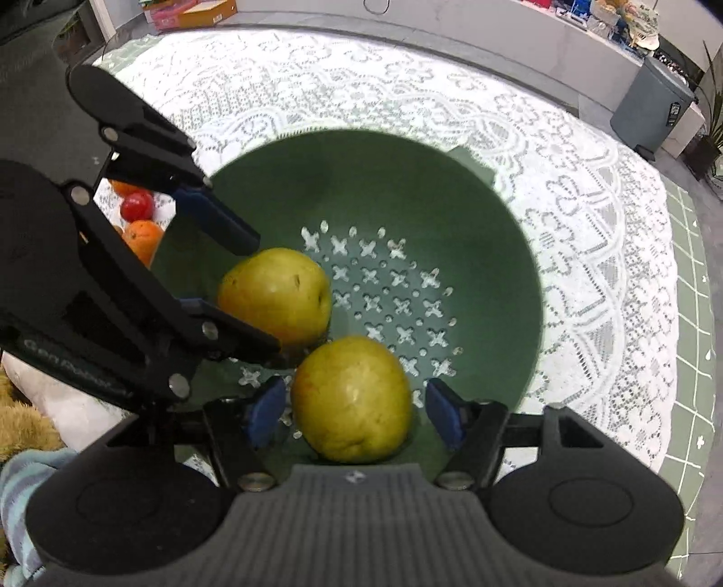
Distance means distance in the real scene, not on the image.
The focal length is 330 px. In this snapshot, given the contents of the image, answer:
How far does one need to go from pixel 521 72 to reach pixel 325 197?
146.3 cm

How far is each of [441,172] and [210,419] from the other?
174mm

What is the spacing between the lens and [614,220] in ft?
0.88

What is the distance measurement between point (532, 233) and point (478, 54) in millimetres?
1403

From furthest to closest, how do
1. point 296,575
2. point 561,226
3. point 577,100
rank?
point 577,100
point 561,226
point 296,575

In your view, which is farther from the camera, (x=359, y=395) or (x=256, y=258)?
(x=256, y=258)

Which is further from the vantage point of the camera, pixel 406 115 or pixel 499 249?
pixel 406 115

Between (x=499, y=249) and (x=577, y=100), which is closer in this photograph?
(x=499, y=249)

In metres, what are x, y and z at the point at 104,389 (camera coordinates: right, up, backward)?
(-0.063, -0.022, -0.066)

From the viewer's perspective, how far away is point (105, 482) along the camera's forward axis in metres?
0.04

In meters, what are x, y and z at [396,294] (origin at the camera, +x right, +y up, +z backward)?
(0.028, 0.007, -0.235)

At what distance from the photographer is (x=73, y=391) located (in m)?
0.20

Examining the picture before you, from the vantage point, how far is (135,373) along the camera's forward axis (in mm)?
69

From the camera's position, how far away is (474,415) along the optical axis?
3.89 inches

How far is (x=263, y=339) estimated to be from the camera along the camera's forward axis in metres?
0.14

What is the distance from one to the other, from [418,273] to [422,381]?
7.6 centimetres

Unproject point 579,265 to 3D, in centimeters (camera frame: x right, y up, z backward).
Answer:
(19.4, 3.4, -24.7)

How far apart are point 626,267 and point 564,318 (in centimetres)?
11.0

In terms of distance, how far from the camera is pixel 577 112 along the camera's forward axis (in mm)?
999

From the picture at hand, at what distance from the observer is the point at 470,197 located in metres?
0.18

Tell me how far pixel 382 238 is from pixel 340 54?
0.32 metres

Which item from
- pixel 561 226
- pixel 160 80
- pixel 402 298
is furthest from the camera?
pixel 160 80

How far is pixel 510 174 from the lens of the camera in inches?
11.15
